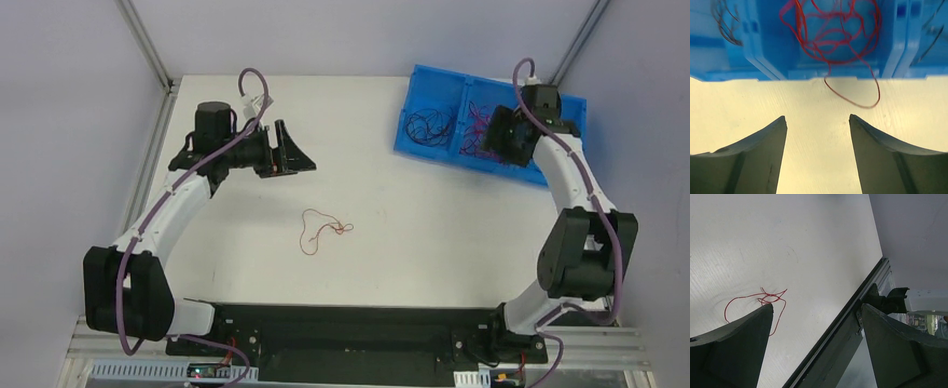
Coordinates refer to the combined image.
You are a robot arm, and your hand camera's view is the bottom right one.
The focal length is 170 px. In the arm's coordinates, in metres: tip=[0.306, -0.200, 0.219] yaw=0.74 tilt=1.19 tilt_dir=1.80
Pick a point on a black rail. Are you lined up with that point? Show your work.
Black rail: pixel (844, 333)
Spot straight below the gripper: (719, 302)
Offset right in the picture ≈ 0.364 m
Offset up in the picture ≈ -0.102 m
Picture right, in the arm's axes = (cos(yaw), sin(yaw)) = (cos(0.74), sin(0.74)) = (0.738, 0.674)
Picture up, in the arm's axes = (-sin(yaw), cos(yaw)) = (-0.674, 0.738)
Move = offset right * picture right + offset up * picture up = 0.364 * (0.738, 0.674) + (-0.102) * (-0.674, 0.738) = (0.337, 0.170) m
Target = tip + move = (0.306, -0.200) + (0.337, 0.170) = (0.643, -0.030) m
Distance to move = sqrt(0.337^2 + 0.170^2) = 0.377 m
Lined up (within 0.02 m)? 0.377 >= 0.02, so no
